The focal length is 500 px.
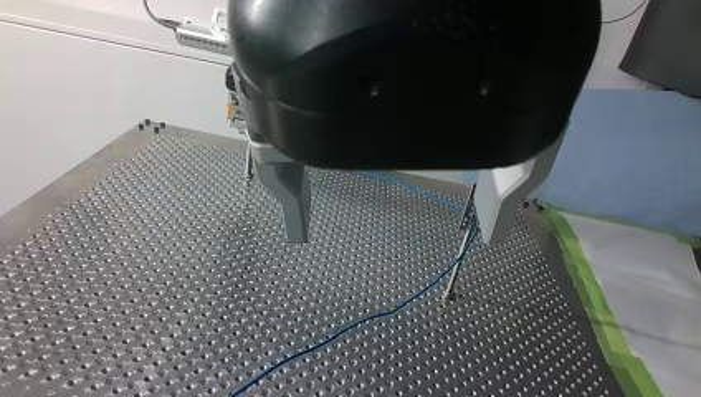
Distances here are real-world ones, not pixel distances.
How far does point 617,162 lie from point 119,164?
1.091m

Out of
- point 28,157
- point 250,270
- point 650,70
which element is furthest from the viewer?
point 28,157

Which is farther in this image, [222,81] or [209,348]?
[222,81]

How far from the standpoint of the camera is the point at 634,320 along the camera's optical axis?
0.718m

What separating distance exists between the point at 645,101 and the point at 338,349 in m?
1.193

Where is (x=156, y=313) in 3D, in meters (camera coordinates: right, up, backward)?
(-0.217, -0.108, -0.548)

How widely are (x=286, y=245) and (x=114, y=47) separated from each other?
1029 millimetres

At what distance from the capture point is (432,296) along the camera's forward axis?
26.32 inches

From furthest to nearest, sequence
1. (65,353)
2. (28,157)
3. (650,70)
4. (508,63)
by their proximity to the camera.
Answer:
1. (28,157)
2. (650,70)
3. (65,353)
4. (508,63)

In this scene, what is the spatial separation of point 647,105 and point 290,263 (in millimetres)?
1127

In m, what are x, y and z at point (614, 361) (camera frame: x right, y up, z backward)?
(0.318, -0.181, -0.621)

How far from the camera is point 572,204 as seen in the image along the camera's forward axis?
1164mm

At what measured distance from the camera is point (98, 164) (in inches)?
32.14

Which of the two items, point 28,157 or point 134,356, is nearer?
point 134,356

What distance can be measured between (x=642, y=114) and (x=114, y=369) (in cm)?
133.3

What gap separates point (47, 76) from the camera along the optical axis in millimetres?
1453

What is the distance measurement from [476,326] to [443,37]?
59.5 centimetres

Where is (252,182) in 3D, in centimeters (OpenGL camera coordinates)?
(-17.9, 5.4, -86.2)

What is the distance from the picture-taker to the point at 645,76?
143.1 cm

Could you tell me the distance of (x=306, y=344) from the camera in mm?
546

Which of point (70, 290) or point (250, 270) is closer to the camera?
point (70, 290)

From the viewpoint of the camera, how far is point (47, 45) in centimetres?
141.3

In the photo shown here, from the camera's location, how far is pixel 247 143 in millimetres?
1013
